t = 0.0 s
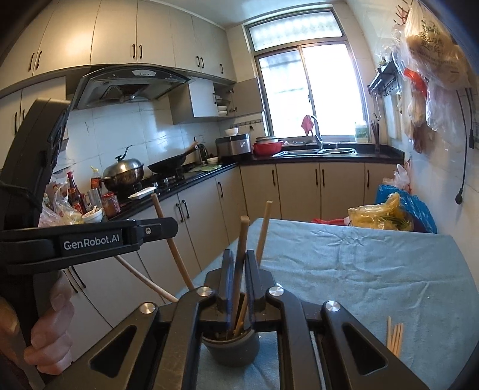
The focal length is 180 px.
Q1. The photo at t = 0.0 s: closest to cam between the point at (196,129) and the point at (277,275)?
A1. The point at (277,275)

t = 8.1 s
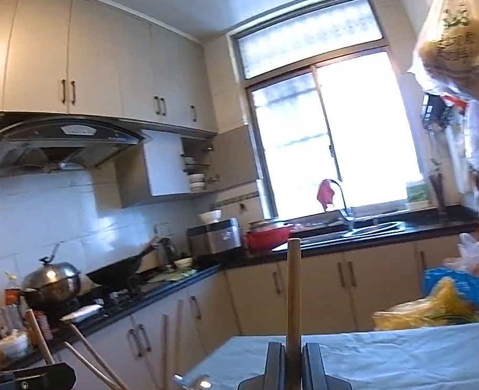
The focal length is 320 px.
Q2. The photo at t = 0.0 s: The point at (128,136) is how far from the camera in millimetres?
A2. 1238 mm

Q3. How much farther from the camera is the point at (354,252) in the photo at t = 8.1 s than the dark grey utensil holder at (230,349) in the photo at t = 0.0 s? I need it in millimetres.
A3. 1337 mm

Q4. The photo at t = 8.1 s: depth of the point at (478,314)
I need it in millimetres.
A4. 727 mm

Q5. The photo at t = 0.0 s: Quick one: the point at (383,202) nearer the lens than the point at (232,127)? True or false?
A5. True

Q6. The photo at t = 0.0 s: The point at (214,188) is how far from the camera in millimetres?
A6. 1404 mm

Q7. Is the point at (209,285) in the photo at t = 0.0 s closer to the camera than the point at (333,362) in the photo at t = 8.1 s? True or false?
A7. True

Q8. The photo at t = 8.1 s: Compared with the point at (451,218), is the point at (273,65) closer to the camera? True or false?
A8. False

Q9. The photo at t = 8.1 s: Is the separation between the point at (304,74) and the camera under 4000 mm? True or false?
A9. True

